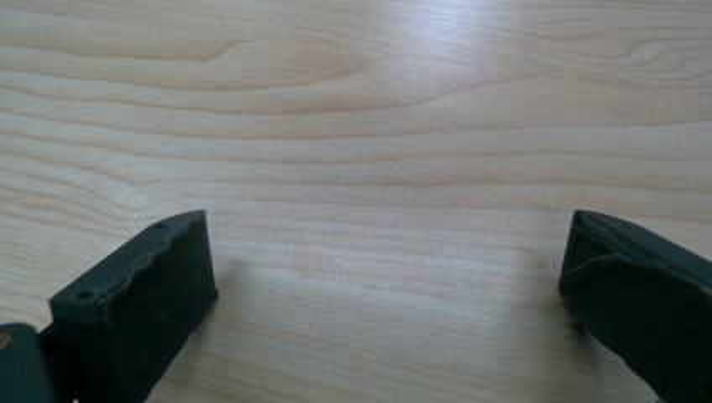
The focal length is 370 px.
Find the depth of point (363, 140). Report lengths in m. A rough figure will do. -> Approximately 0.13 meters.
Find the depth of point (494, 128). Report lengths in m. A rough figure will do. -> Approximately 0.13 meters.
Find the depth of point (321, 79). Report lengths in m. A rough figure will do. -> Approximately 0.14 meters.
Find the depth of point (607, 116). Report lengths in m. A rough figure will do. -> Approximately 0.13 meters.
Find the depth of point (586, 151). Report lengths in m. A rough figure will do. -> Approximately 0.13 meters.
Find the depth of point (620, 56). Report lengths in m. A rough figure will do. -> Approximately 0.15 meters.
